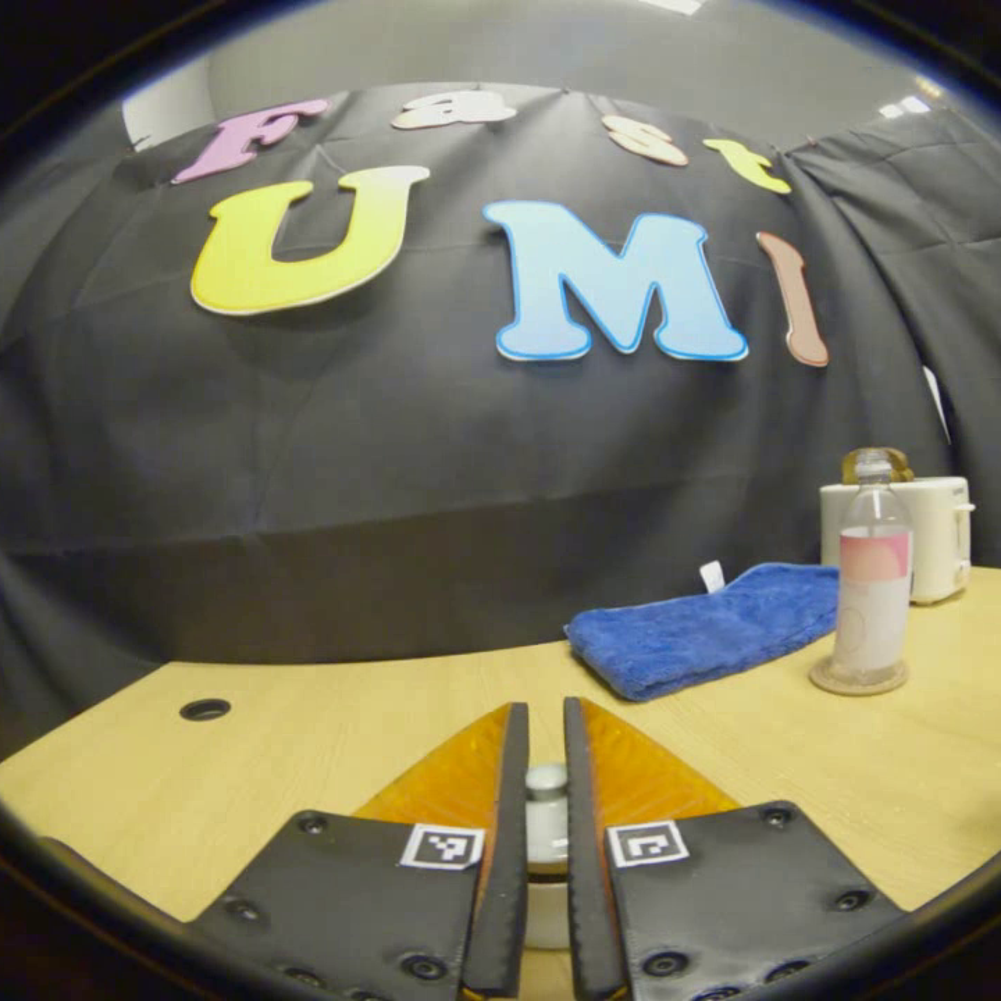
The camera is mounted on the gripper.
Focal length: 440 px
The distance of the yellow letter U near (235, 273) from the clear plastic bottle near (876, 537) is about 79.3 centimetres.
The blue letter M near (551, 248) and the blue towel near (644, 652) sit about 59.2 centimetres from each other.
